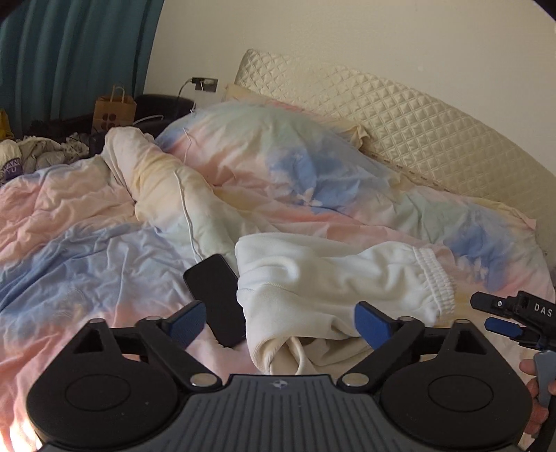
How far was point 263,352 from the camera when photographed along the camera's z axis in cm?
24.5

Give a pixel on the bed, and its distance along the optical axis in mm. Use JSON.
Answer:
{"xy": [87, 243], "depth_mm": 406}

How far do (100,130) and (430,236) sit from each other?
1829 millimetres

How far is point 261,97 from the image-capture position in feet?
3.489

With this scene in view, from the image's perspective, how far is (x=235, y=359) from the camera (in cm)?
30.0

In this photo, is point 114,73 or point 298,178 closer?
point 298,178

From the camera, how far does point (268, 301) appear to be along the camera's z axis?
265 mm

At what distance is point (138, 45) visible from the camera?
128.7cm

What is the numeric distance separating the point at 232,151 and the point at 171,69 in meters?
1.353

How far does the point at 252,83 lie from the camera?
1104 mm

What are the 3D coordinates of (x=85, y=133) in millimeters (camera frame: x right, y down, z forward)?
(-1309, -720, 1247)

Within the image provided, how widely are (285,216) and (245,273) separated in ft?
1.040

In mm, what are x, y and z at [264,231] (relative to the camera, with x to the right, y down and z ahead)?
(-35, -20, 527)

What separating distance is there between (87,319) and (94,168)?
51.0 centimetres

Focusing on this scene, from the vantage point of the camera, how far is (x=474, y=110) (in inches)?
29.93

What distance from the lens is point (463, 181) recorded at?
0.817 m

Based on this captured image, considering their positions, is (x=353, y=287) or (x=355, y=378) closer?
(x=355, y=378)

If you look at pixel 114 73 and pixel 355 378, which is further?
pixel 114 73
